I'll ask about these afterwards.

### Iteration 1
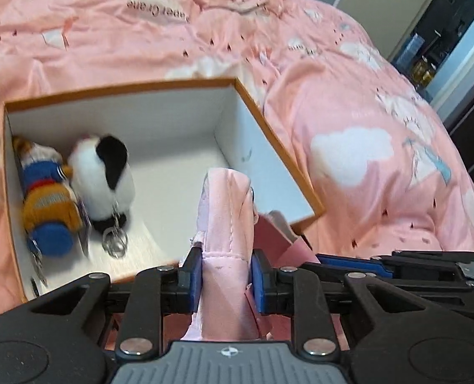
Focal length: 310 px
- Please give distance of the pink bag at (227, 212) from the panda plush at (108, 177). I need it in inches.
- approx. 7.9 in
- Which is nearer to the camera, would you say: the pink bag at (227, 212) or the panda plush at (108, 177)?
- the pink bag
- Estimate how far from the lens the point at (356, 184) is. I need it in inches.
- approx. 17.9 in

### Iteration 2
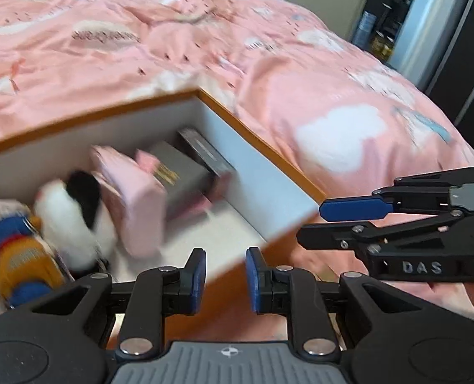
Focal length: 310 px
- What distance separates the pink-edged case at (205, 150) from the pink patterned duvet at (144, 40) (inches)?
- approx. 17.9 in
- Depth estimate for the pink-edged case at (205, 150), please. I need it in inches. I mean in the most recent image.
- approx. 15.0 in
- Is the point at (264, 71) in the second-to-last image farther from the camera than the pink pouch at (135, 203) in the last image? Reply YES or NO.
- YES
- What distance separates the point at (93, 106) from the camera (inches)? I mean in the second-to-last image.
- approx. 12.8 in
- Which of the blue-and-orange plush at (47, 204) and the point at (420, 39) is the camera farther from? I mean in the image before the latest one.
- the point at (420, 39)
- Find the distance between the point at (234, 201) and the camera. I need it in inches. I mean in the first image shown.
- approx. 5.9 in
